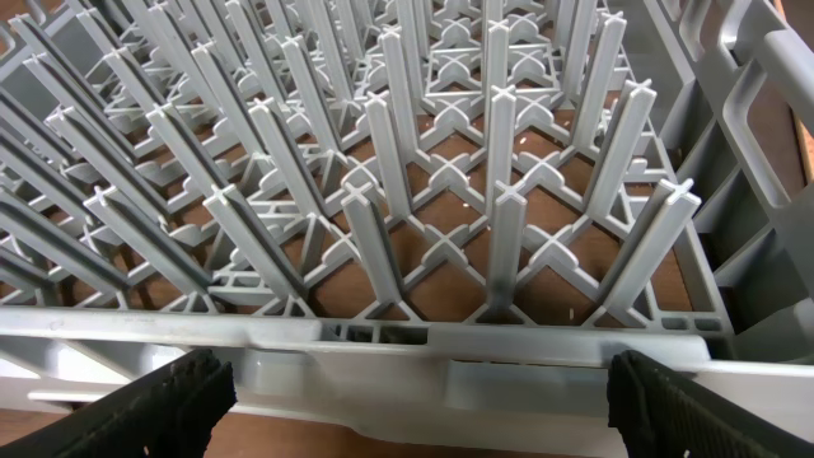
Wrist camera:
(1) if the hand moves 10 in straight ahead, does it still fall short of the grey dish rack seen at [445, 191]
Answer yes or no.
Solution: no
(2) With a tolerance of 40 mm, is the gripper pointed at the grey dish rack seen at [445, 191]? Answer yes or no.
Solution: yes
